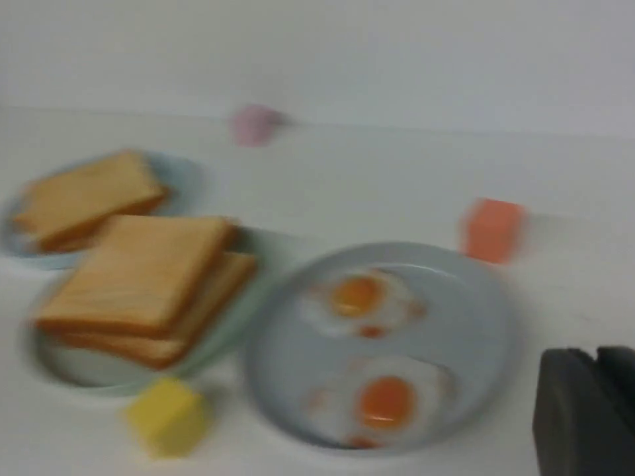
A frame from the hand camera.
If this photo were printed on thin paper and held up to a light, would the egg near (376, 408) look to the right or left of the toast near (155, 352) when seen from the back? left
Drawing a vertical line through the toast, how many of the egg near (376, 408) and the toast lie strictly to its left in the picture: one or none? none
